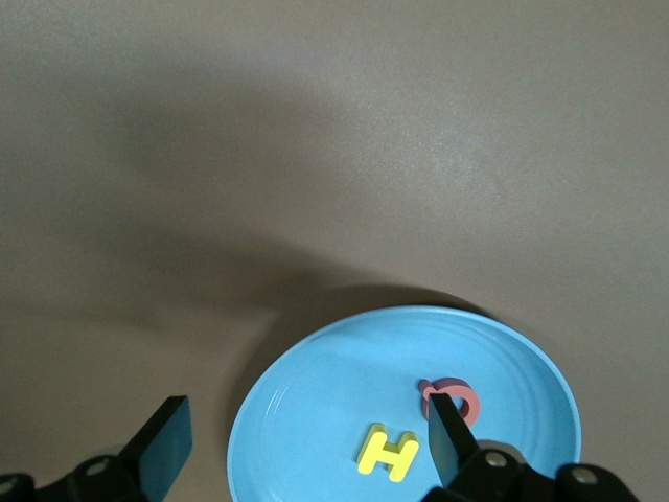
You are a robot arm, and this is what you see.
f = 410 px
Prompt: If the hand keeps moving straight where it points, how far until the fingertips are level with the blue plate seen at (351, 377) in cm? A rough figure will do.
Response: 6 cm

Prompt: Left or right of the claw is the blue plate?
Response: right

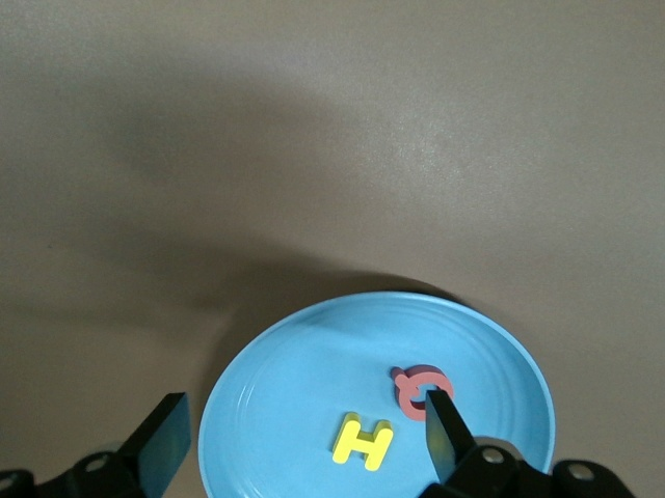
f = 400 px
Prompt: If the hand keeps moving straight where it points, how far until the fingertips are level with the blue plate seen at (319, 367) in cm? A rough figure will do.
Response: 6 cm

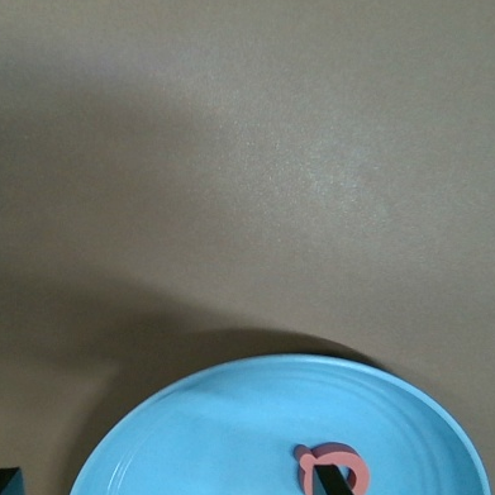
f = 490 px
Prompt: If the hand keeps moving straight where it points, how far until the fingertips are level with the blue plate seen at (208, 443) in cm? A rough figure will do.
Response: 6 cm

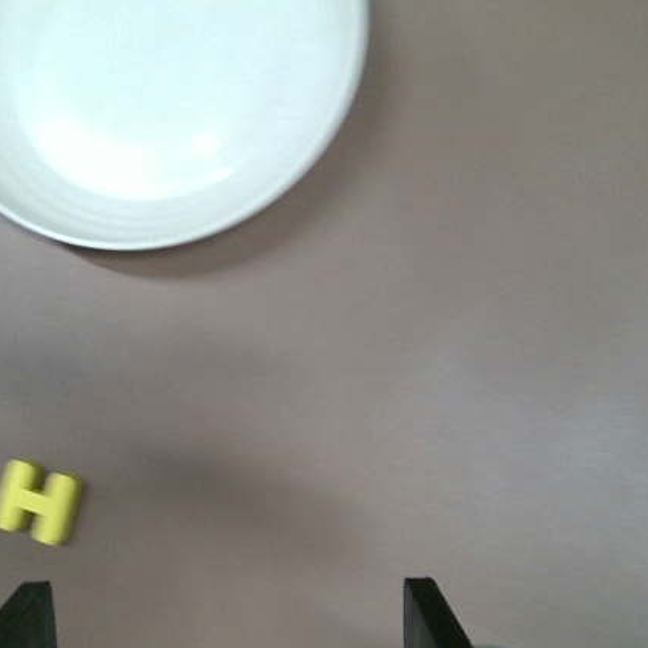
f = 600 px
Prompt: If the hand keeps moving straight where it points, how far until the fingertips are level with the cream-white plate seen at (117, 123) in cm? A rough figure will do.
Response: 14 cm

